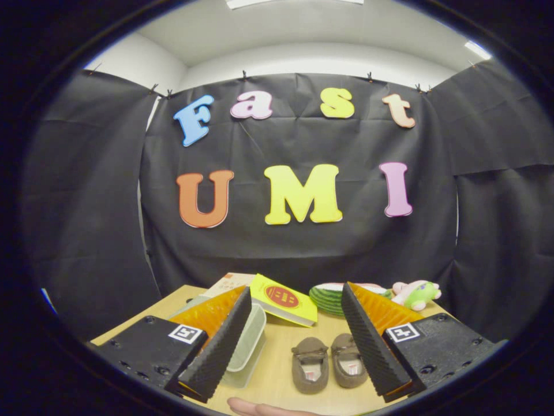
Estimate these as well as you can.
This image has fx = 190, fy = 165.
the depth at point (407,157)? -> 75.5 cm
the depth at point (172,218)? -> 90.6 cm
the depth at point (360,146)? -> 81.6 cm
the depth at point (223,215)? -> 88.3 cm
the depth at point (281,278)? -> 83.2 cm
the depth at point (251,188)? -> 87.7 cm
